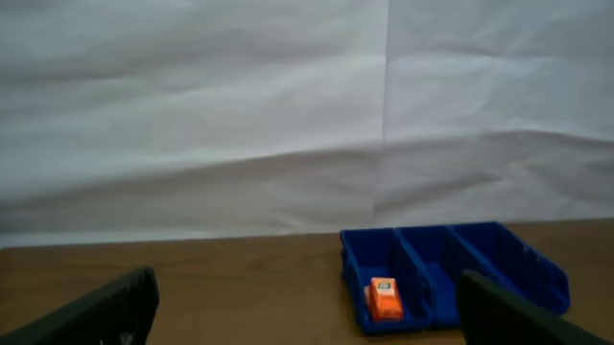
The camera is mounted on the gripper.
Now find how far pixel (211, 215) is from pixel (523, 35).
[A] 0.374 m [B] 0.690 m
B
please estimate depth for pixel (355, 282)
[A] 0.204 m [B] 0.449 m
B
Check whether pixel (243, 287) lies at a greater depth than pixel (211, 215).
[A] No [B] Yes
A
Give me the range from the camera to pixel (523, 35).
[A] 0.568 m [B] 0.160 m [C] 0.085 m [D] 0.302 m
A
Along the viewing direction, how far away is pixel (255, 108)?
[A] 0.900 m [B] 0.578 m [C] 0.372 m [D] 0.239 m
B
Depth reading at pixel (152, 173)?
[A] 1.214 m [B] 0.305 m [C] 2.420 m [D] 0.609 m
D
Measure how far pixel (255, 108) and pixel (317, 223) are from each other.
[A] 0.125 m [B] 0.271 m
B
